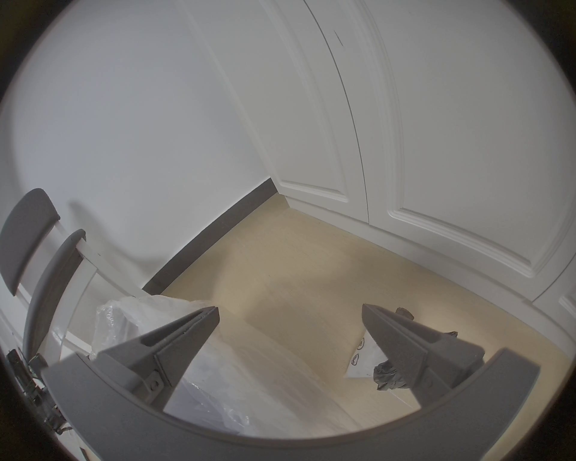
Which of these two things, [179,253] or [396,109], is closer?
[396,109]

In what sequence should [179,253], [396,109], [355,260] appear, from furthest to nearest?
[179,253] → [355,260] → [396,109]

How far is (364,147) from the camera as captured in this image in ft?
0.721

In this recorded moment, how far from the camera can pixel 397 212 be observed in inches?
10.07

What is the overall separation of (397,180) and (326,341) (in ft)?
1.095

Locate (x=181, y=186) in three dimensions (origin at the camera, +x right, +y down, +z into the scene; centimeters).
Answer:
(-45.6, -19.1, 56.8)

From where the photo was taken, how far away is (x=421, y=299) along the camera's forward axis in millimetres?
248

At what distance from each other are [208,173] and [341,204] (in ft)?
1.894

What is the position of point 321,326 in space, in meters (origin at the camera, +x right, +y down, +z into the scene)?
(0.073, 0.209, 0.304)

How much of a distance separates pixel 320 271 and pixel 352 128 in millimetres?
337

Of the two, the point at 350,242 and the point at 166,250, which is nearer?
the point at 350,242

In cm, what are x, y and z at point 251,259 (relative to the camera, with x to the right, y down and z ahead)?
(-13.4, 10.3, 55.3)

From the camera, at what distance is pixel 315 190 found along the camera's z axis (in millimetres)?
429

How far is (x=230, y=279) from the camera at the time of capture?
1.705 ft

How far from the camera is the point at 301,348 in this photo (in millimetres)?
284

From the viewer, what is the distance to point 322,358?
253mm

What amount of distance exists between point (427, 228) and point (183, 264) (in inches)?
35.79

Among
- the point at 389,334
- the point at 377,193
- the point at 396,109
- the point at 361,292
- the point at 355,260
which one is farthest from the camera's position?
the point at 355,260

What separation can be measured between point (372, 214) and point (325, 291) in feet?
0.695

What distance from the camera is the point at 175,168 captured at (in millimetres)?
529

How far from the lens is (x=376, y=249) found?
1.249 feet

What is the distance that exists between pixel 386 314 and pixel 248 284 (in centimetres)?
45.8

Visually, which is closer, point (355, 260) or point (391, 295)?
point (391, 295)
